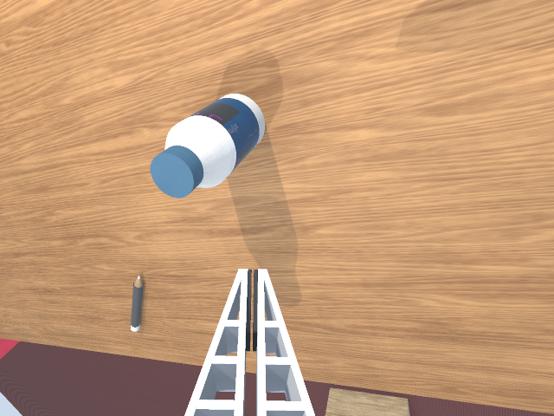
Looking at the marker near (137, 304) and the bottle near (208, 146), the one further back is the marker.
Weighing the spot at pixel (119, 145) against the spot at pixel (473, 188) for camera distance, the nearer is the spot at pixel (473, 188).
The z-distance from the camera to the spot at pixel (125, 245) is 16.5 inches.
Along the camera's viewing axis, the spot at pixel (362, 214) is 12.0 inches out.
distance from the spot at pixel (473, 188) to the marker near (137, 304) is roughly 16.3 inches
